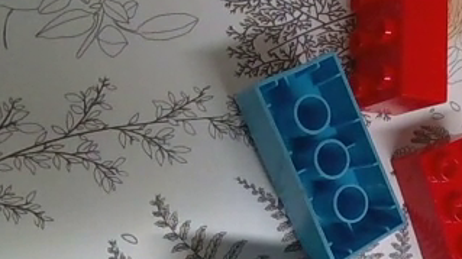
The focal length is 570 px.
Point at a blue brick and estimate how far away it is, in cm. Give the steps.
Pixel: (303, 117)
Opposite edges: (284, 73), (360, 251)
Size in pixels = √((360 - 284)² + (251 - 73)²) = 194 px
True size ≈ 6.3 cm
Distance from the camera = focal length × true size / size in pixels = 570 × 6.3 / 194 = 18.5 cm
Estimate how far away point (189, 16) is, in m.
0.189
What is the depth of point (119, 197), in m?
0.177
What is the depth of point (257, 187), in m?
0.197
